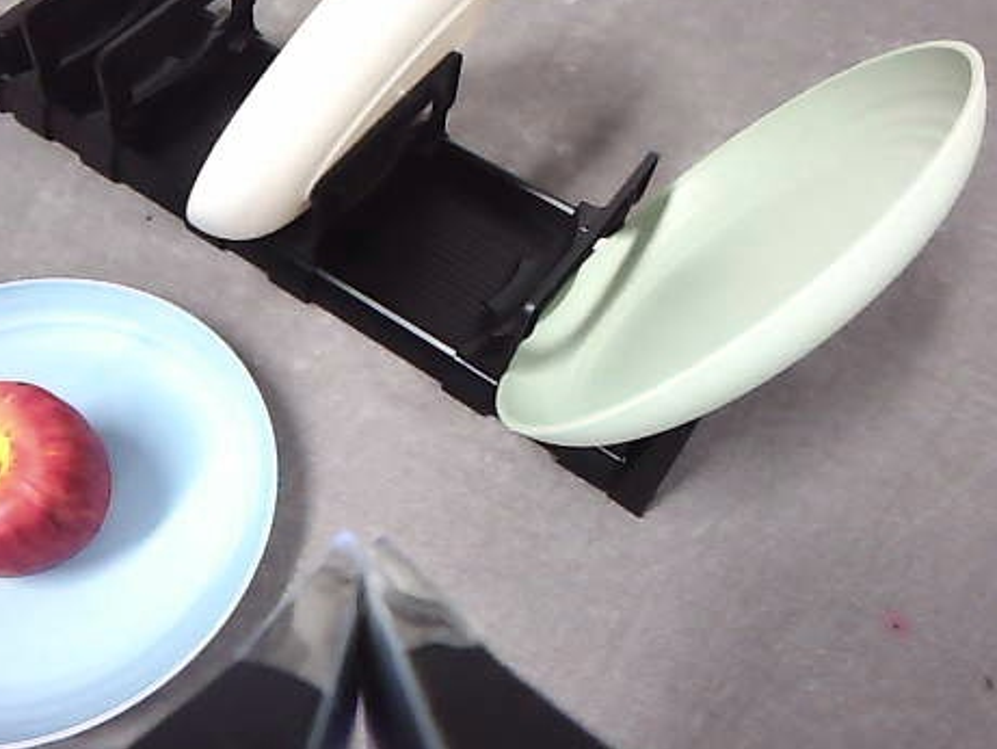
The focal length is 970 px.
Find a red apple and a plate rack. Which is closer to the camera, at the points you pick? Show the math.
Red apple: at (5, 479), depth ≈ 34.2 cm
Plate rack: at (411, 245), depth ≈ 47.2 cm
Compare the depths: 34.2 < 47.2
Closer: red apple
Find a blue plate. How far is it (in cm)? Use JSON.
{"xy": [176, 429], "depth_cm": 41.8}
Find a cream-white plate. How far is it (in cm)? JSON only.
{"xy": [379, 29], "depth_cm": 30.4}
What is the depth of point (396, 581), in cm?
11.8
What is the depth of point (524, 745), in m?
0.08
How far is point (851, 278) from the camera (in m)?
0.27
